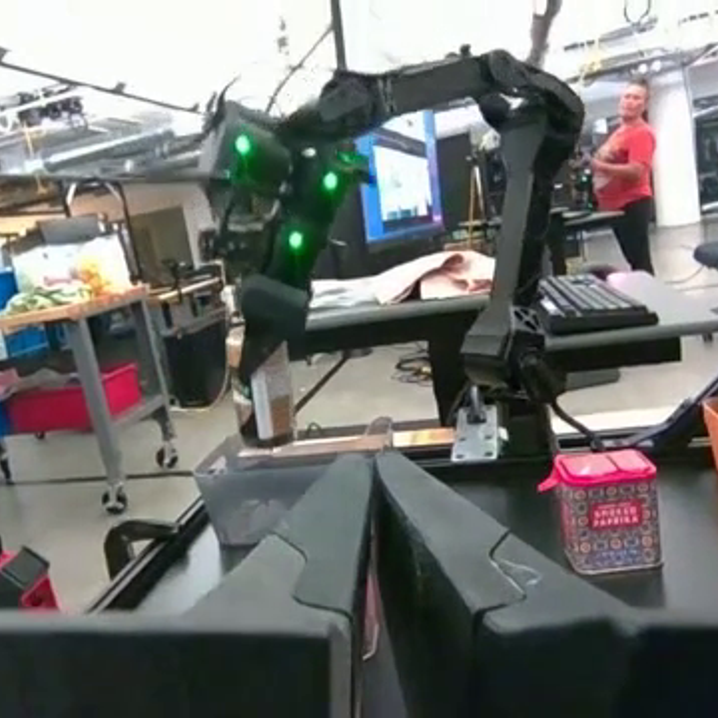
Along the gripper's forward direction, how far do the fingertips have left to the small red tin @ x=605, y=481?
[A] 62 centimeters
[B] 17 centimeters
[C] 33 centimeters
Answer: C
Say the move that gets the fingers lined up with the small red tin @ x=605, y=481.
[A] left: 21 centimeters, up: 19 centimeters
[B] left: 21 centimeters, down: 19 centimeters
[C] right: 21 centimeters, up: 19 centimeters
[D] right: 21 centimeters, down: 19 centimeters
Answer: D
